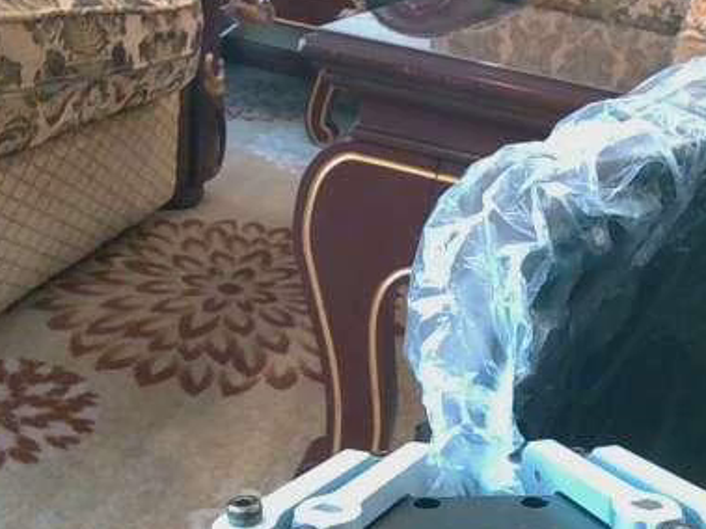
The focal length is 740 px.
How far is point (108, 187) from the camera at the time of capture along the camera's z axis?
1.201 metres

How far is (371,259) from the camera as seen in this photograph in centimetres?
68.6

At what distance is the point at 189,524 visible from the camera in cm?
78.8

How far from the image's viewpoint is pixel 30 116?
871 mm

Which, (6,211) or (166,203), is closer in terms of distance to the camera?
(6,211)

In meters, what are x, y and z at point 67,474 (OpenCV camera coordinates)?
(-0.309, 0.229, 0.831)

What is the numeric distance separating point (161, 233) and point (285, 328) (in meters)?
0.386

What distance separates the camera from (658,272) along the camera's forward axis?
22.5 cm

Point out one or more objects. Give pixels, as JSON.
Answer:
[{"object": "bin", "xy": [492, 481]}]

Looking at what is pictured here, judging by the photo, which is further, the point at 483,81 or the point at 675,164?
the point at 483,81

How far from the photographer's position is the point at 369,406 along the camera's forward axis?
75.9 centimetres

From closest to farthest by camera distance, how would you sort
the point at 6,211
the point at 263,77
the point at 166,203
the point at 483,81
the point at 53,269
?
the point at 483,81 → the point at 6,211 → the point at 53,269 → the point at 166,203 → the point at 263,77

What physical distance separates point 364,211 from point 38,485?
1.538 feet

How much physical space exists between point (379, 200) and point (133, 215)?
76.4 cm

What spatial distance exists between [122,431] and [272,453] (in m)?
0.181

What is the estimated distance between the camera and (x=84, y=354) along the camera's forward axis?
103.5cm

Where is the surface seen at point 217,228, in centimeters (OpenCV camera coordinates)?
(-26.2, -7.1, 147.0)

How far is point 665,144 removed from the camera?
7.78 inches
